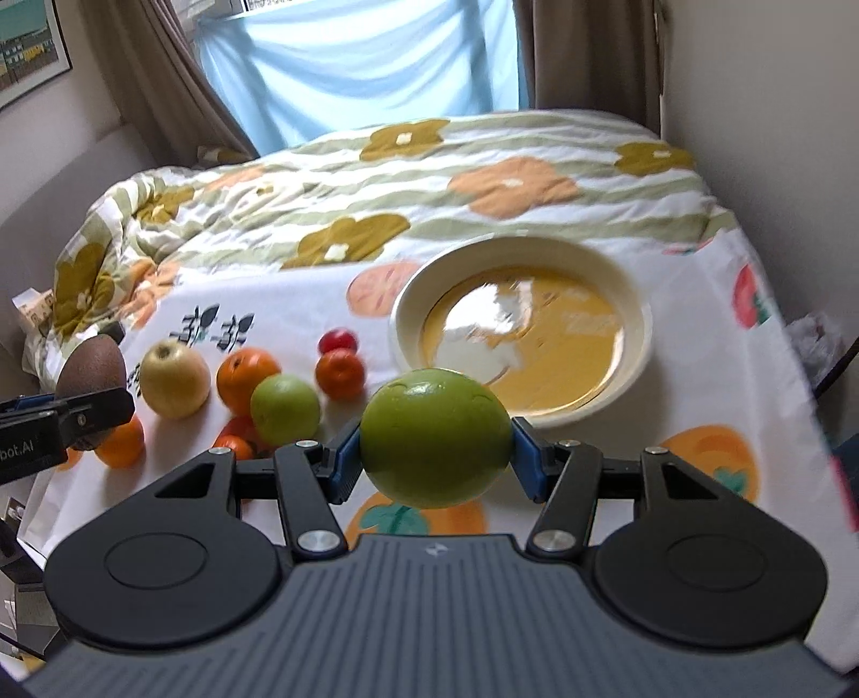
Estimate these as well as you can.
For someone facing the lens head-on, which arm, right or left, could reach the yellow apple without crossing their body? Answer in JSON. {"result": "right"}
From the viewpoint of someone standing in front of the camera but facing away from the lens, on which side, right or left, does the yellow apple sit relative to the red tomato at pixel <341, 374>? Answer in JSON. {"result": "left"}
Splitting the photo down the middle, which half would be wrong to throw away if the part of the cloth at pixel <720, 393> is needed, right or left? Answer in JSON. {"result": "right"}
